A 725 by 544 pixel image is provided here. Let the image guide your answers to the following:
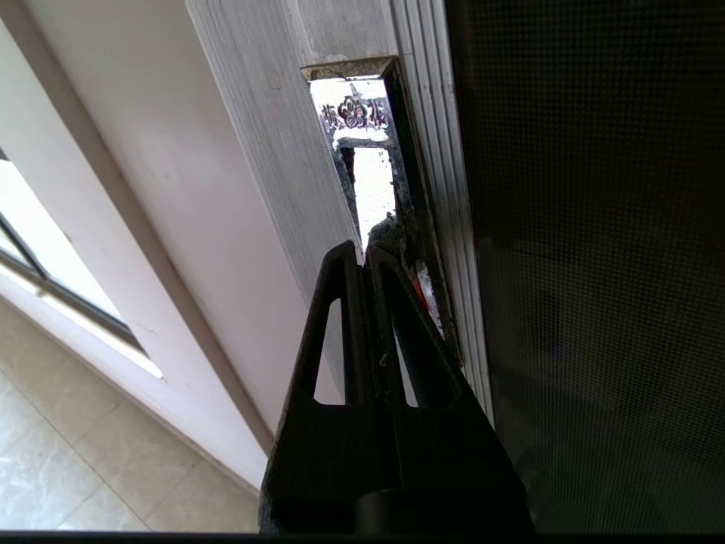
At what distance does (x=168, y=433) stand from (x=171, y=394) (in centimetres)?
57.1

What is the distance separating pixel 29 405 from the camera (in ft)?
7.061

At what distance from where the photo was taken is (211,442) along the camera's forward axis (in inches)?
60.01

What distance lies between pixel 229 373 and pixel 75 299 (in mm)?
1145

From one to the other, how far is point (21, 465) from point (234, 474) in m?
1.041

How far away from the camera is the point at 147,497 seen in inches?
65.71

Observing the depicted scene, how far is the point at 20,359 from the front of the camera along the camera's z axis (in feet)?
7.960

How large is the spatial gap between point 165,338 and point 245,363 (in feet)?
0.817

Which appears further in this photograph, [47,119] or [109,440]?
[109,440]

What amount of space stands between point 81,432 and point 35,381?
548mm

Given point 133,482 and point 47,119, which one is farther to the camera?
point 133,482

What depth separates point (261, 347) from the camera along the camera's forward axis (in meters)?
0.811

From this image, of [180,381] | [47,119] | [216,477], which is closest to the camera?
[47,119]

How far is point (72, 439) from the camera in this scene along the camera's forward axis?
1944mm

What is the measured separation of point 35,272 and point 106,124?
1741 millimetres

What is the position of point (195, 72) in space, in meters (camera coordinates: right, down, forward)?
(-0.160, -0.190, 0.452)

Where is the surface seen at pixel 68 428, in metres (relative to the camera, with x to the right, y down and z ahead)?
(-1.272, 0.676, 1.999)

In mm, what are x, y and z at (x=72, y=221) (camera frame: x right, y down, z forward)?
(-566, -100, 906)

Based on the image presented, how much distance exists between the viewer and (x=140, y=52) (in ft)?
1.591

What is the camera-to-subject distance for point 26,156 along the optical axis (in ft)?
2.714

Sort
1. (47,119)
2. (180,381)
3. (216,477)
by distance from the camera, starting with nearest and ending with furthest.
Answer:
(47,119)
(180,381)
(216,477)

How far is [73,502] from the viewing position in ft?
5.619

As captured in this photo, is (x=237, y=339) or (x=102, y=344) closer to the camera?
(x=237, y=339)
